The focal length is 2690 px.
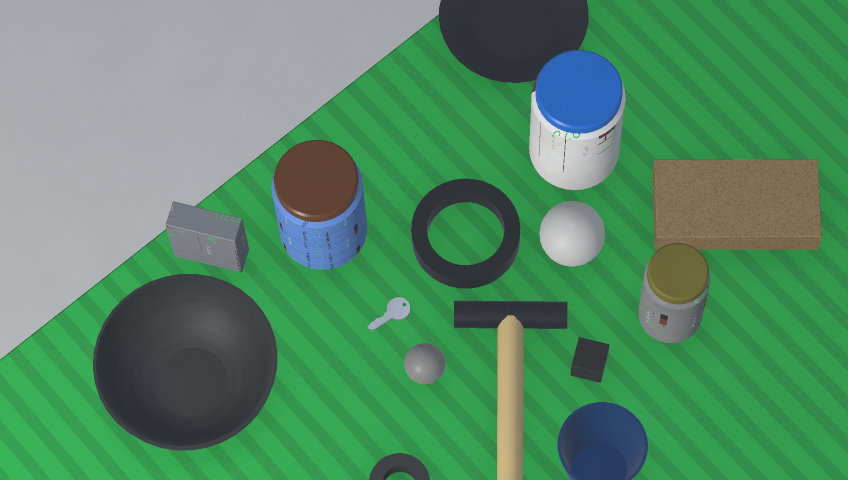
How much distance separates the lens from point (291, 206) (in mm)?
2525

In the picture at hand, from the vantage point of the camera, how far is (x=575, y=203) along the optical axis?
261.1 centimetres

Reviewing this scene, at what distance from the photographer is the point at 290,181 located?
253.4 cm

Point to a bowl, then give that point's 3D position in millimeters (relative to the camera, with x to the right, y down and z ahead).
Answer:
[185,362], at (-232, 119, 2611)

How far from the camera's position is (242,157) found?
11.194 feet

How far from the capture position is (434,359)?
257.3 cm

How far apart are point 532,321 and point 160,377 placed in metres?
0.365

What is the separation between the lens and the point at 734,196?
263.0 centimetres

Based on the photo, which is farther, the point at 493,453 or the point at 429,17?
the point at 429,17

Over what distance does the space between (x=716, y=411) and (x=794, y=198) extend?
22.5 centimetres

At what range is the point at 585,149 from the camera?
2.573 m

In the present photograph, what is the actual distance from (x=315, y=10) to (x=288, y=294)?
0.916 meters

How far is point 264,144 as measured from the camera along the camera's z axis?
3.418 meters

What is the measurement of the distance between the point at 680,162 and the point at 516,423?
31.1cm

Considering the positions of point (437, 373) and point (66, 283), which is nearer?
point (437, 373)

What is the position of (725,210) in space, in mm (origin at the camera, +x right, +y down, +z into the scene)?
(294, -29, 2625)

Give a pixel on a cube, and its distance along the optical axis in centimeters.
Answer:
(589, 359), 257.7 centimeters

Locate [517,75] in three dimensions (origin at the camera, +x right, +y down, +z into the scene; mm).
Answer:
(94, -165, 2702)
